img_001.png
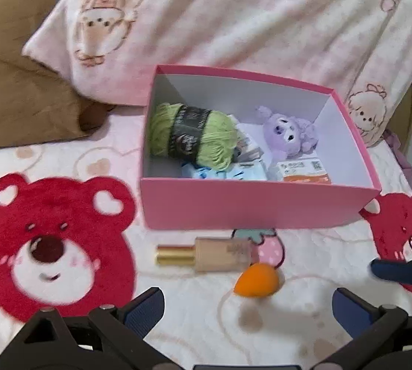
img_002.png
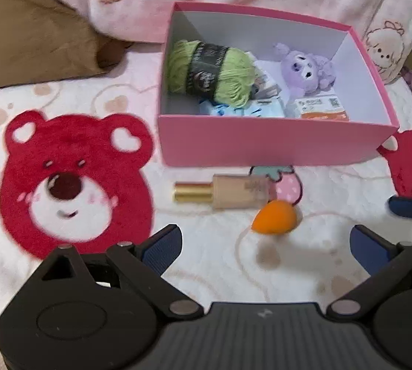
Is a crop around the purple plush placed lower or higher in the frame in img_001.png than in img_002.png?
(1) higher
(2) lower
2
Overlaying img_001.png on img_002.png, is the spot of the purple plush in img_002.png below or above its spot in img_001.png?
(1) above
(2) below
1
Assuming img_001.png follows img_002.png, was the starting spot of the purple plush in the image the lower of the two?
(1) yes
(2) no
2
